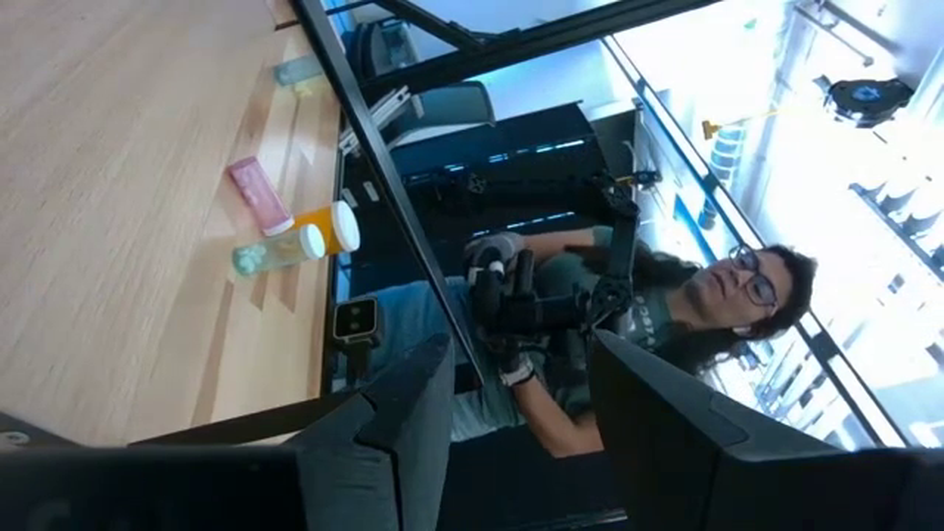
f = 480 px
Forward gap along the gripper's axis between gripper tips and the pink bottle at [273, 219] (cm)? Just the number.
30.1
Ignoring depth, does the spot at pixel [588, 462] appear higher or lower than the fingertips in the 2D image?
lower
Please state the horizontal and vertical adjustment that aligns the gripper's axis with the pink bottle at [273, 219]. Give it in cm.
18.5 left / 4.3 down
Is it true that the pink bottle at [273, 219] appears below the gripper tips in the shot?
no
